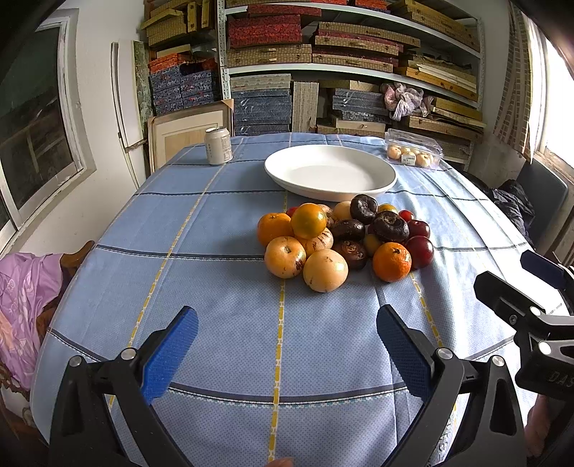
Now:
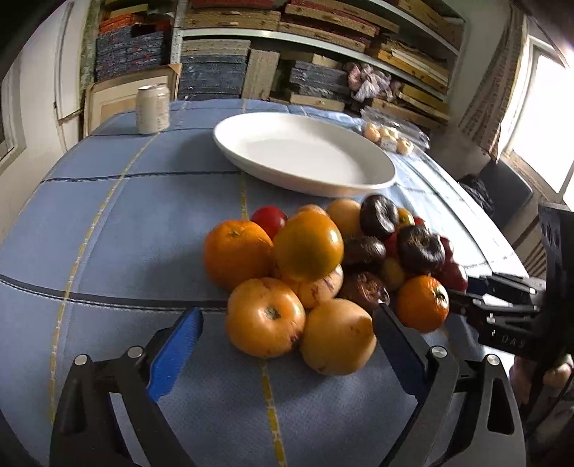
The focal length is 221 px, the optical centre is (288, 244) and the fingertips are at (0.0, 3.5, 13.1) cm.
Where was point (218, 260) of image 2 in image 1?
[265, 233]
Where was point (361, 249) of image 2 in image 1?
[345, 226]
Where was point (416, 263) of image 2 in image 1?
[384, 233]
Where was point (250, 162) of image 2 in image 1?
[287, 183]
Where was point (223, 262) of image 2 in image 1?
[267, 234]
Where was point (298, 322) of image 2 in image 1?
[301, 256]
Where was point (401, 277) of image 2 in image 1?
[376, 244]
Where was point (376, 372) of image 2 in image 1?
[352, 300]
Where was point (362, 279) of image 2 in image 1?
[347, 243]
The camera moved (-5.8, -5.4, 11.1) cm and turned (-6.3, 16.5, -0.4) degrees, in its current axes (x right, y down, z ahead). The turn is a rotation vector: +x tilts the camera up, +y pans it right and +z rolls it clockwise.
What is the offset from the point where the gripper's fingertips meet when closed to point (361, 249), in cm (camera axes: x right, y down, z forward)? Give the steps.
Match in image 1: (345, 226)
Lens distortion: small
Corrected for the turn = (345, 226) rotated by (6.3, -16.5, 0.4) degrees = (281, 202)
Shift in x = 281 - 361 = -80 px
Pixels from centre = 281 - 288 = -7 px
Depth = (focal length × move right - pixels from centre × move ahead) / shift = (221 × (-5.8) - (-7) × 11.1) / (-80) = (-1281.8 - (-77.7)) / (-80) = -1204.1 / (-80) = 15.1 cm
Right of the camera ≈ 5.2 cm
Down from the camera ≈ 0.4 cm
Offset = (right, down, depth) - fingertips = (5.2, 0.4, 15.1) - (0.0, 3.5, 13.1) = (5.2, -3.1, 2.0) cm
Between the fingers? no
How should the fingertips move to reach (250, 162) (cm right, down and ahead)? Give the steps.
Match in image 1: (287, 183)
Lens distortion: too large to triangulate
Estimated depth ≈ 19.6 cm
Right of the camera ≈ -3.6 cm
Down from the camera ≈ -7.7 cm
Offset = (right, down, depth) - fingertips = (-3.6, -7.7, 19.6) - (0.0, 3.5, 13.1) = (-3.6, -11.2, 6.5) cm
Between the fingers? no
